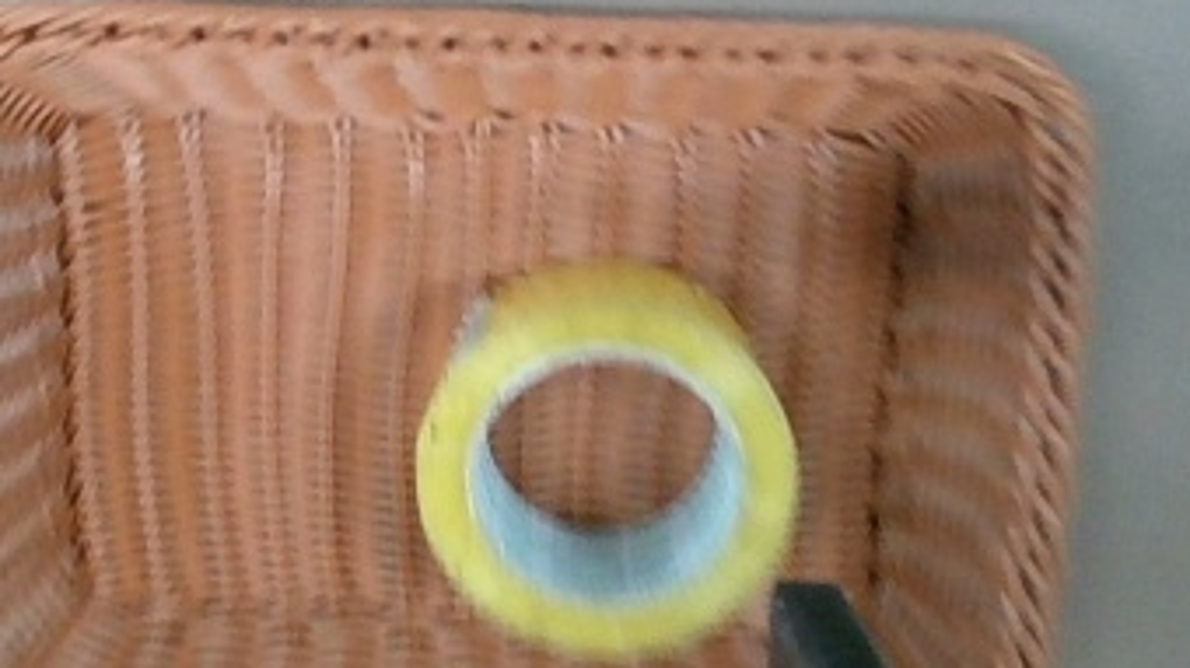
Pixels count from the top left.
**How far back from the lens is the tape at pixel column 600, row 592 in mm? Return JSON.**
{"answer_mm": 415}

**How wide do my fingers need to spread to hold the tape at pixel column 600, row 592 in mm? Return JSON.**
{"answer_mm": 112}

